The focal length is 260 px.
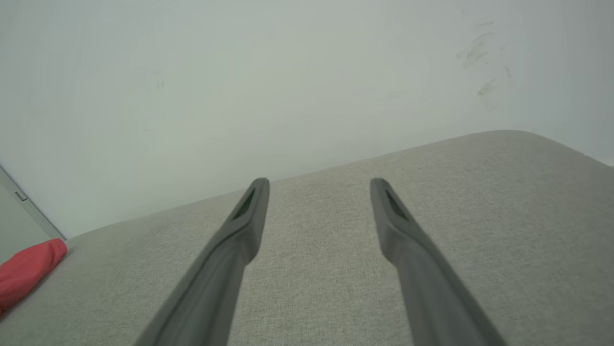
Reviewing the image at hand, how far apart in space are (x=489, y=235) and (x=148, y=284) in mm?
423

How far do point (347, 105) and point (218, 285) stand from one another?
1.990ft

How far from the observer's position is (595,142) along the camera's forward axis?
0.616 meters

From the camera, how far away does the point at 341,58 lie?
1.902ft

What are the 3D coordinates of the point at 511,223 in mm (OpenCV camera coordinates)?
(219, 54, 259)

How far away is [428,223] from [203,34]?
0.607 m

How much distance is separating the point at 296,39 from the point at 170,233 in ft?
1.560

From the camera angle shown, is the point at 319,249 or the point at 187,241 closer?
the point at 319,249

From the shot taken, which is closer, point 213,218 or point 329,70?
point 213,218

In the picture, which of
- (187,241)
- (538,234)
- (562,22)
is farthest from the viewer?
(562,22)

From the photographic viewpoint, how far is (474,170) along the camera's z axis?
1.176 feet

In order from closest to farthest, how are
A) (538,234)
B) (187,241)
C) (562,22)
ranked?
(538,234) → (187,241) → (562,22)

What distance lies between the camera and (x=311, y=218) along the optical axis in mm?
360

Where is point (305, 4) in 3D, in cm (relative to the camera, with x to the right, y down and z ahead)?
(-0.3, -36.2, 53.8)

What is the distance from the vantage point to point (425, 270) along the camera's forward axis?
0.224ft

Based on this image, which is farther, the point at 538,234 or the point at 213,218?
the point at 213,218

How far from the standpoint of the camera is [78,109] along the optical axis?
0.685 meters

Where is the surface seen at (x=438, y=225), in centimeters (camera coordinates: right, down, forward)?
(15.1, 6.0, 28.5)

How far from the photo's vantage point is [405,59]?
1.865 feet

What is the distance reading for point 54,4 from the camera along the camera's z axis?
1.866ft

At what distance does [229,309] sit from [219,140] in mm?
672

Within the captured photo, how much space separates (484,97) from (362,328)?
2.045 ft

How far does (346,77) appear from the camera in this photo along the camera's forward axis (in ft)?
1.961
